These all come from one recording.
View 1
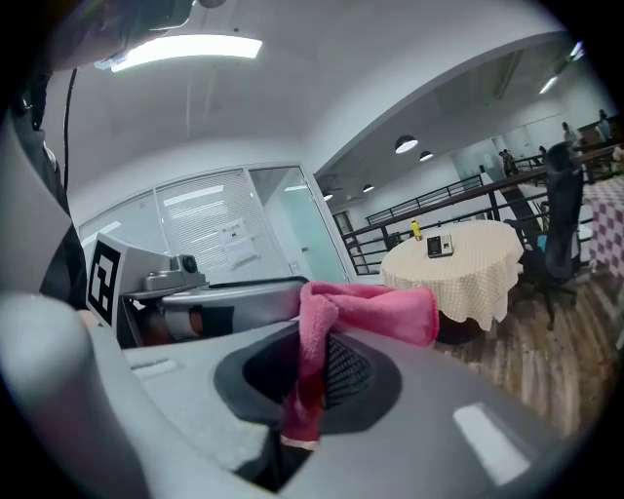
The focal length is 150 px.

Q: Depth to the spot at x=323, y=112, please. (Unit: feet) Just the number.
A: 6.5
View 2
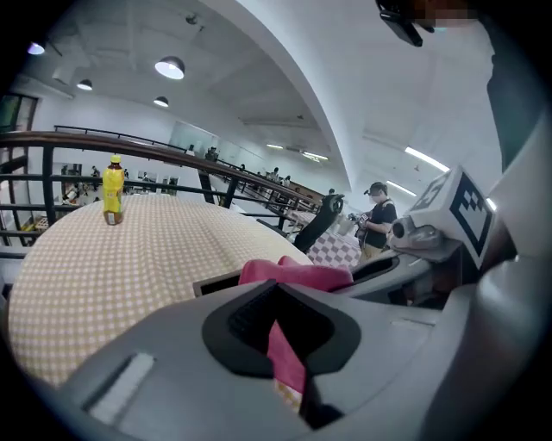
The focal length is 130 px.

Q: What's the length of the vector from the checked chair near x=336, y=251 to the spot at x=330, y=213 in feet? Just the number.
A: 2.3
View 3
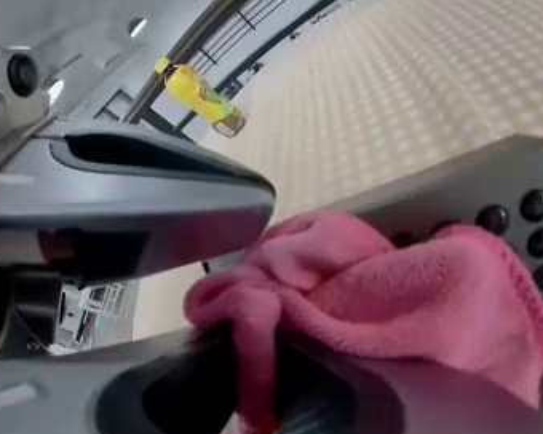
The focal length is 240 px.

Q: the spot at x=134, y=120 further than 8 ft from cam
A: nope
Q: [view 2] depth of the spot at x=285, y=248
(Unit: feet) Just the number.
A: 2.0
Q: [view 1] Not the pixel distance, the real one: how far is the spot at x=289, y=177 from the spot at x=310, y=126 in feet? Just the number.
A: 3.6
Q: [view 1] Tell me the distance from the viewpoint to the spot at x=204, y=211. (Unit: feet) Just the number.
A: 5.0
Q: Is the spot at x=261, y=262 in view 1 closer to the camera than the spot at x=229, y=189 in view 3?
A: nope
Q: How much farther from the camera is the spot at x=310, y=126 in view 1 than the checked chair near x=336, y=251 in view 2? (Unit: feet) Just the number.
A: 2.7
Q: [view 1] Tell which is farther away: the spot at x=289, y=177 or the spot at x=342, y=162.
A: spot at x=342, y=162
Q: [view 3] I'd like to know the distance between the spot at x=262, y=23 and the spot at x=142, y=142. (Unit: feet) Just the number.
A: 24.9
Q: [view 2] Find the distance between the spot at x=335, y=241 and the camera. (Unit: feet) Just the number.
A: 4.9
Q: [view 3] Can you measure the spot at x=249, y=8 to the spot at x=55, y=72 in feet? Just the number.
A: 16.9
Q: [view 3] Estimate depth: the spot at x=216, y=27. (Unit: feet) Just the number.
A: 2.3
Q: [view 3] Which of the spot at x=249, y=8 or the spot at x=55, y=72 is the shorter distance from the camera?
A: spot at x=55, y=72
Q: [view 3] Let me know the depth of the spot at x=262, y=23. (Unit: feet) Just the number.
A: 18.1
